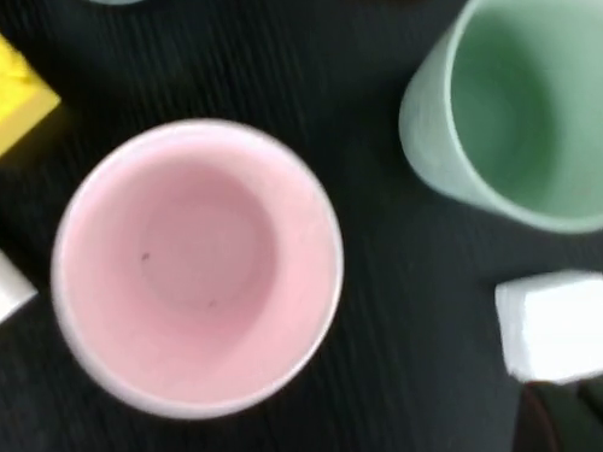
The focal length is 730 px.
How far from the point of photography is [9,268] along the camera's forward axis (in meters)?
0.259

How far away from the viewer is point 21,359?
275mm

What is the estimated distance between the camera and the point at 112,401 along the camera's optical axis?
11.07 inches

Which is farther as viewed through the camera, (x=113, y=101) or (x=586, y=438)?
(x=113, y=101)

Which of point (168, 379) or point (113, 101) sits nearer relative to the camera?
point (168, 379)

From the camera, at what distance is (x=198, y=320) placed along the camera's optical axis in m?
0.263

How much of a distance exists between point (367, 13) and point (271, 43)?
0.040 meters

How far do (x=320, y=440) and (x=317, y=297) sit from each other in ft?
0.323

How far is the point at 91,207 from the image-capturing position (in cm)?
20.9

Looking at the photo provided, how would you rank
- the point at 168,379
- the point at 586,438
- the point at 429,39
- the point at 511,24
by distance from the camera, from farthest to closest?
the point at 429,39, the point at 511,24, the point at 168,379, the point at 586,438

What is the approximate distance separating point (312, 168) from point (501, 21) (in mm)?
87

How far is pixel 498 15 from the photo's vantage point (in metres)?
0.249

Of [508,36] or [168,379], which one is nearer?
[168,379]

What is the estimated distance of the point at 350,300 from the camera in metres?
0.298

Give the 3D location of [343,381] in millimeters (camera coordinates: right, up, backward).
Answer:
(17, -63, -297)

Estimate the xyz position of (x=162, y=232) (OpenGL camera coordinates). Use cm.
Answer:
(-5.2, -0.2, -27.1)

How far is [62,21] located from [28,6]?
13 millimetres

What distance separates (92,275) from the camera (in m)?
0.220

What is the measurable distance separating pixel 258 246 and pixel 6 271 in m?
0.090

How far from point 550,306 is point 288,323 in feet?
0.384

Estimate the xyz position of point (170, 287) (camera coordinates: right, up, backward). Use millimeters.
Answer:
(-49, -23, -272)

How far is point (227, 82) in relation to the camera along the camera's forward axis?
28.3 cm

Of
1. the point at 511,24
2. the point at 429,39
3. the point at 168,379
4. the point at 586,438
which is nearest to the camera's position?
the point at 586,438
